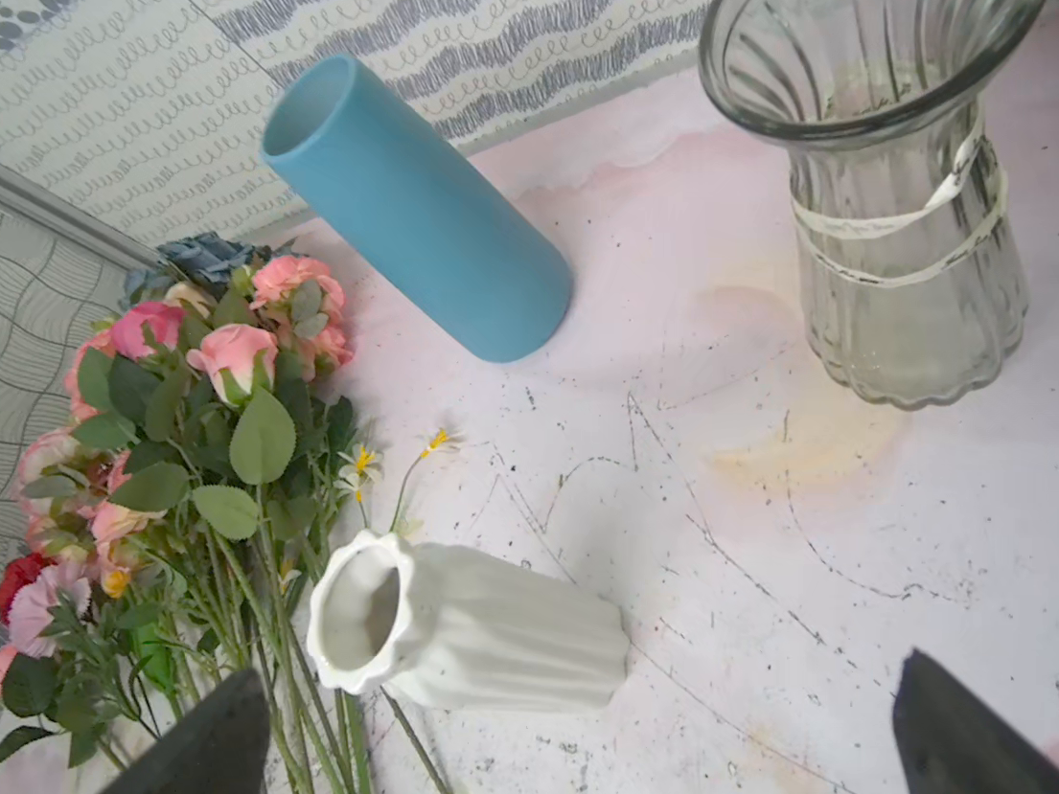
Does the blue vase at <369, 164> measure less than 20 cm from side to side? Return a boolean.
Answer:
True
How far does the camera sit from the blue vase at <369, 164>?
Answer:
34.1 cm
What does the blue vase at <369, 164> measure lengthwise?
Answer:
21.8 cm
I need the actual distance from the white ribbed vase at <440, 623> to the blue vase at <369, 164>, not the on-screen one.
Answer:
21.9 cm
